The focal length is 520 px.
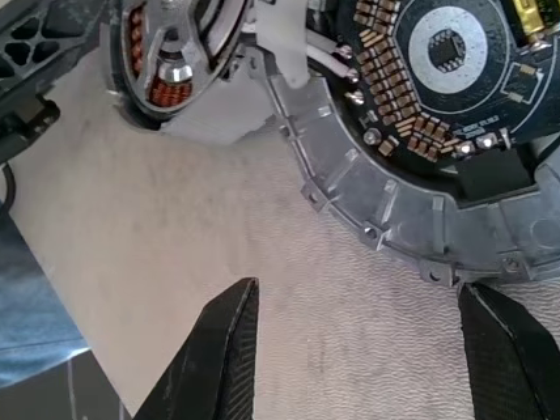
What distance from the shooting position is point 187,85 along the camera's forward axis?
0.506ft

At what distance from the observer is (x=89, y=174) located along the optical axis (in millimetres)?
253

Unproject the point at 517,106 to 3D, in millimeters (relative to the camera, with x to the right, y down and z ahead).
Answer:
(45, -20, 95)

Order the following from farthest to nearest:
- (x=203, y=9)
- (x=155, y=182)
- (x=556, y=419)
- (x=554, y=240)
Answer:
(x=155, y=182) → (x=203, y=9) → (x=554, y=240) → (x=556, y=419)

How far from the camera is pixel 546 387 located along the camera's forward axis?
66mm

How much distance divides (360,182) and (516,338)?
0.05 m

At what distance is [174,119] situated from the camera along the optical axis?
0.16 metres

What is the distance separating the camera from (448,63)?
0.307 feet

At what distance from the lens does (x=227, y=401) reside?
0.225 ft

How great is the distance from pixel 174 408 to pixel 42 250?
0.25 meters

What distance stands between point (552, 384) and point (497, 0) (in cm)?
6.0

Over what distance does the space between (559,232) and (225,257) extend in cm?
11.4

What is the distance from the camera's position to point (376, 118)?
0.334ft

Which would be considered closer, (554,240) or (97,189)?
(554,240)

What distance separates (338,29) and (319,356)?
0.09 metres

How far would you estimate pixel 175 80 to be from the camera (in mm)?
156

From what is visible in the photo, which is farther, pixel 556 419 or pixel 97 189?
pixel 97 189

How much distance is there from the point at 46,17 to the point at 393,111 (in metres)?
0.14

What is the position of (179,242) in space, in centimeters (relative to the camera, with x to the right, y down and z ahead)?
(-3.8, 1.3, 19.9)

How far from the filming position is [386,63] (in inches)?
3.84

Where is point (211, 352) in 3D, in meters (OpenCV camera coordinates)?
(-0.010, 0.021, 0.075)

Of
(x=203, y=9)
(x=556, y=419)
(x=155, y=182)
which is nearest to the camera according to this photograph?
(x=556, y=419)
